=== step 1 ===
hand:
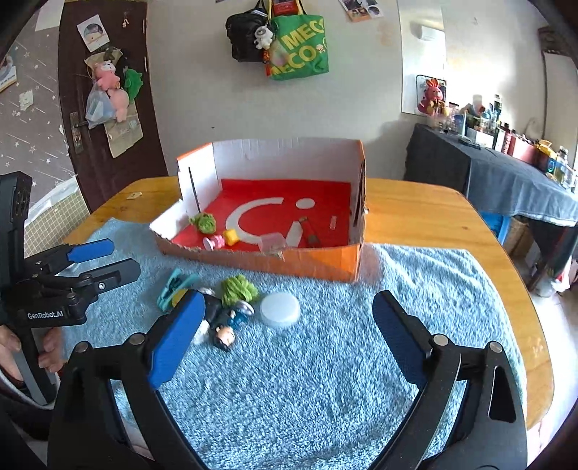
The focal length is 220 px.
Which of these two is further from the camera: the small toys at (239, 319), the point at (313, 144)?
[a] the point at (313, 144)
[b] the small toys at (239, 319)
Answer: [a]
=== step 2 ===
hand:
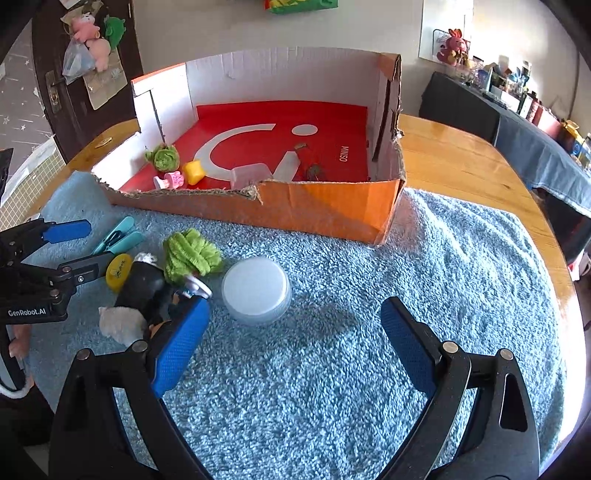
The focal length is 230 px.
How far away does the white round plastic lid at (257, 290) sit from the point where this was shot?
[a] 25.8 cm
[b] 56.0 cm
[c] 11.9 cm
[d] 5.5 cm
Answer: [c]
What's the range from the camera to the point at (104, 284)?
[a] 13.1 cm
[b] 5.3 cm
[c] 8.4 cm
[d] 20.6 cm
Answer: [a]
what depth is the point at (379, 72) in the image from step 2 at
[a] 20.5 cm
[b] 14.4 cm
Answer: [a]
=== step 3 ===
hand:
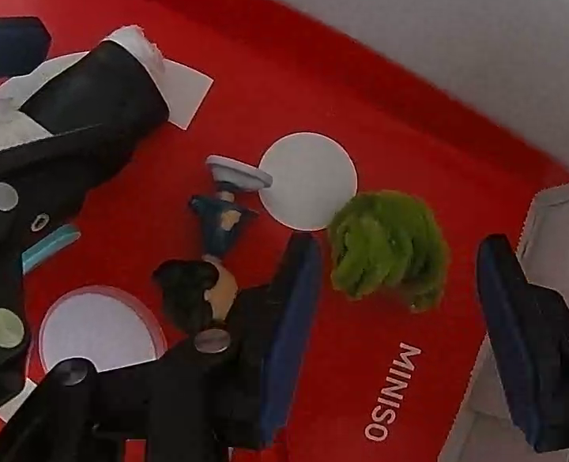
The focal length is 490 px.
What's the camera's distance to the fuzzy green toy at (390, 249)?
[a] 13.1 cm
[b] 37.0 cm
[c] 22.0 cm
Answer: [a]
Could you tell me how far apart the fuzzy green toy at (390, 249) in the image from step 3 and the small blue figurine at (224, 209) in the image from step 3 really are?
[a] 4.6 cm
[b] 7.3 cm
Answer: [a]
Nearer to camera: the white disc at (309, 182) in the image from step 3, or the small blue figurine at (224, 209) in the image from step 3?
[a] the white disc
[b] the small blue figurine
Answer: [b]
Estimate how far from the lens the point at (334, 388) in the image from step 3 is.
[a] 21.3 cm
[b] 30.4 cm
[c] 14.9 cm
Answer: [c]
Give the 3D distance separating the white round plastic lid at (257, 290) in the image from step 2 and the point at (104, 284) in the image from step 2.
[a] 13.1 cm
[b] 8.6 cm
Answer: [a]
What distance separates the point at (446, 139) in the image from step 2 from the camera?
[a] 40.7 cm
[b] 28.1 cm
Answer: [b]
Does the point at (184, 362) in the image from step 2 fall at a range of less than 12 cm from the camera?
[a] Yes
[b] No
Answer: [a]
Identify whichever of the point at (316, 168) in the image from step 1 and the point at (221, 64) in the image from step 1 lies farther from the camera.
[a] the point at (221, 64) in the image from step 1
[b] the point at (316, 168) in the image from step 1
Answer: [a]
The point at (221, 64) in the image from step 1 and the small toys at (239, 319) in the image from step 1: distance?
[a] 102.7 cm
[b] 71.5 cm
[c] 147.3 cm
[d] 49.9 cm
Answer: [c]
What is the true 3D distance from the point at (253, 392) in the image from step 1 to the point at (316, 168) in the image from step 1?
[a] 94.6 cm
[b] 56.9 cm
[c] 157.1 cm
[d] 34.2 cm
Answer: [d]
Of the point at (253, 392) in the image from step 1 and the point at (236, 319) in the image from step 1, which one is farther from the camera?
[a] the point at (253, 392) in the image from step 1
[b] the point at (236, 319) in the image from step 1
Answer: [b]
